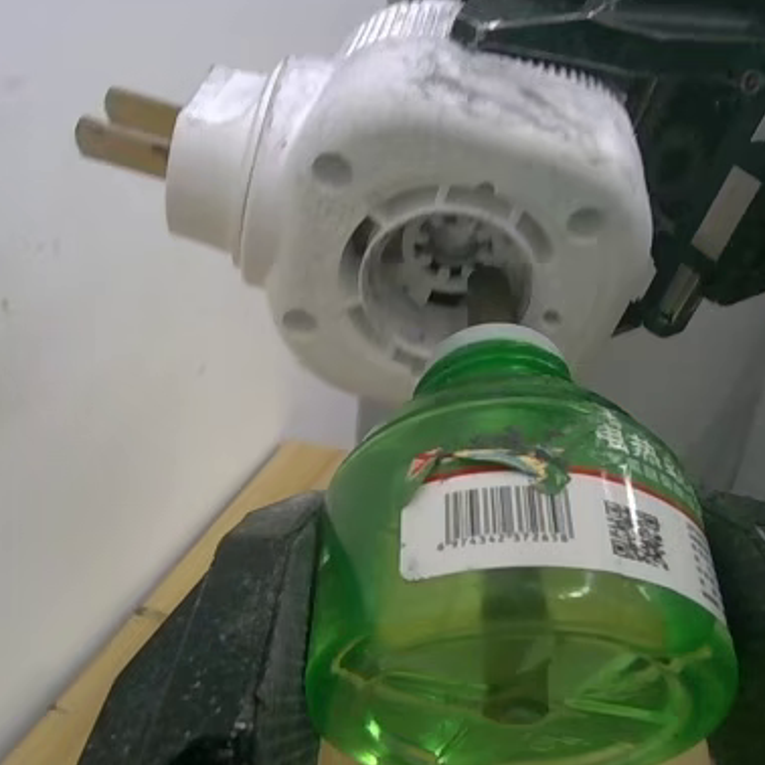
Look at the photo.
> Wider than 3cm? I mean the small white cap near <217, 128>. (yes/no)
No
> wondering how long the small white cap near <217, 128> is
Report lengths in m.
0.023m
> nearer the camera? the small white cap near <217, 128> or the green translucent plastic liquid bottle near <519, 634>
The green translucent plastic liquid bottle
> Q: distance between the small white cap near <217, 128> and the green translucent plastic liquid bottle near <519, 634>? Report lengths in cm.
7.9cm
